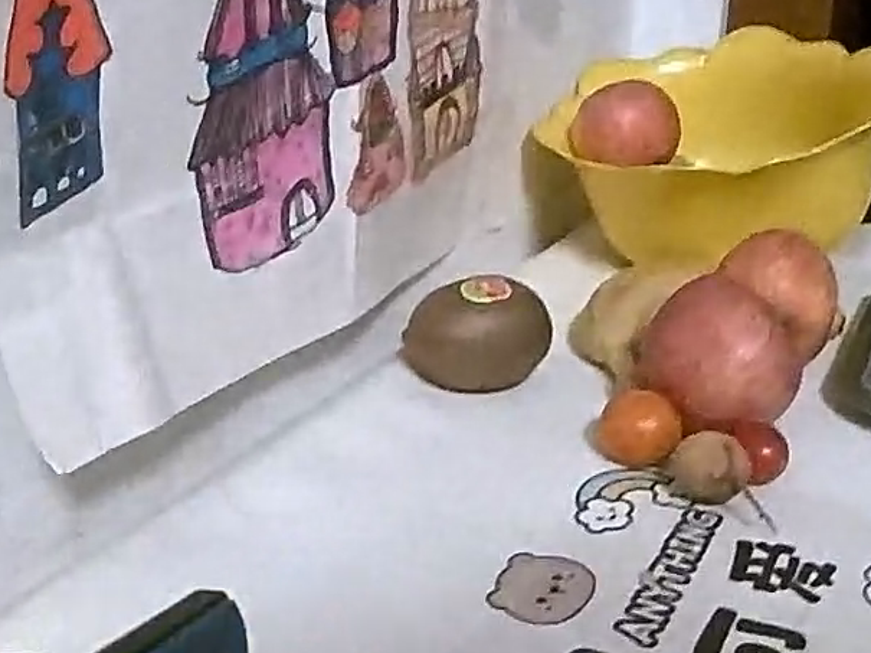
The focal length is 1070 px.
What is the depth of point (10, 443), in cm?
29.0
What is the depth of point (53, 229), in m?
0.293
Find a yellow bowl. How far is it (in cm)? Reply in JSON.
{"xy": [782, 120], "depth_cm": 69.3}
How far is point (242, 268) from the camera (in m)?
0.378
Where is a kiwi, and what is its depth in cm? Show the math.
Location: (478, 335)
Edge pixels: (403, 334), (552, 334)
Size in pixels = 552 - 403 = 149 px
Real size ~ 6.5 cm
Distance from the camera = focal length * real size / size in pixels = 1070 * 6.5 / 149 = 46.7 cm
